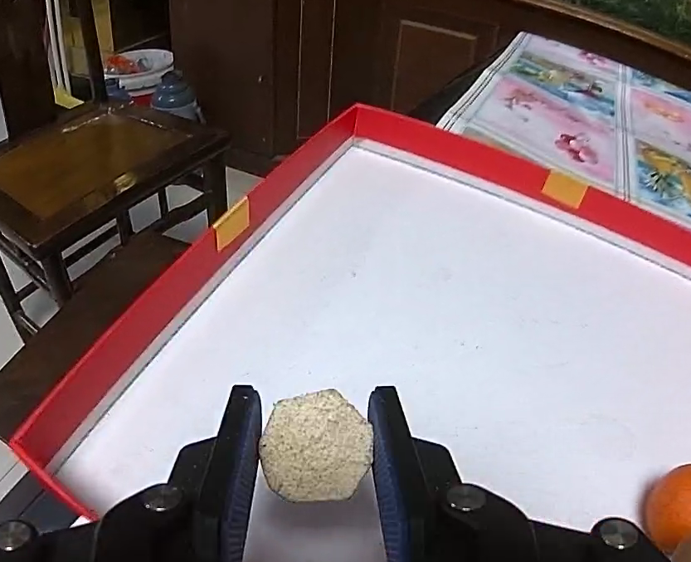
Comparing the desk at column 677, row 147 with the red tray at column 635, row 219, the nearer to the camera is the red tray.
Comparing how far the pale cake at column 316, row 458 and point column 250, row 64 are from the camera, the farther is point column 250, row 64.
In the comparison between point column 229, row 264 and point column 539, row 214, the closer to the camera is point column 229, row 264.
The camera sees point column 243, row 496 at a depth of 8.9 cm.
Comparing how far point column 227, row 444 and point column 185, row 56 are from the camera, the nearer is point column 227, row 444.
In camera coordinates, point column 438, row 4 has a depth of 121.3 cm.
